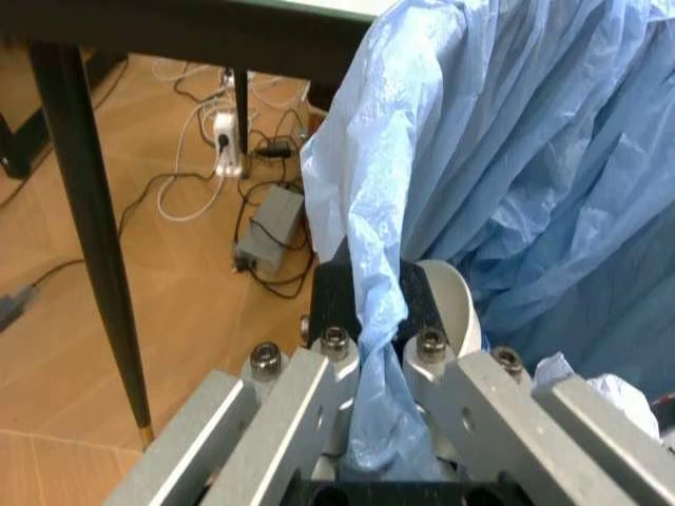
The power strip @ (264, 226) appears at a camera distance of 108.1 cm.
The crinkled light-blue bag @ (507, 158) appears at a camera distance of 17.5 cm.
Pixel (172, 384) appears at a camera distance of 84.7 cm.
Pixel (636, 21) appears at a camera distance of 14.6 cm.
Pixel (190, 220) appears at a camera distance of 113.4 cm.
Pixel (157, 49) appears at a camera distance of 25.9 cm.
